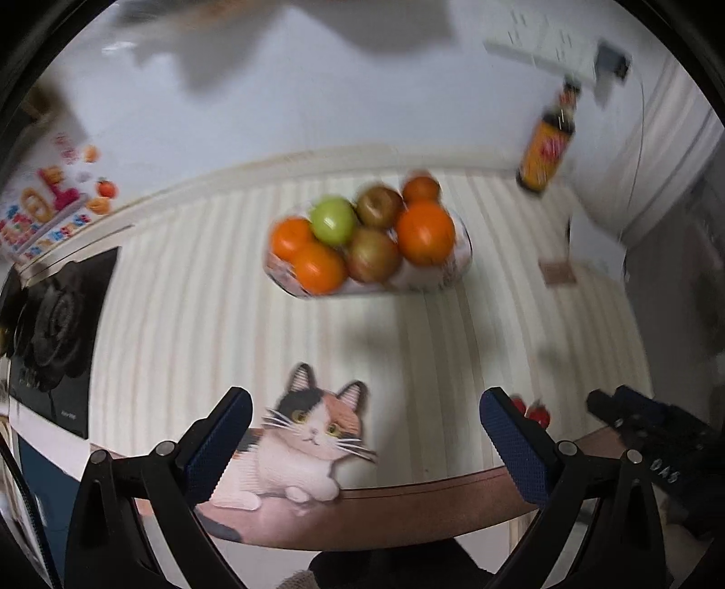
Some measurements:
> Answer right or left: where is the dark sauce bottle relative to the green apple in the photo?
Right
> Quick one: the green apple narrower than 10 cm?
Yes
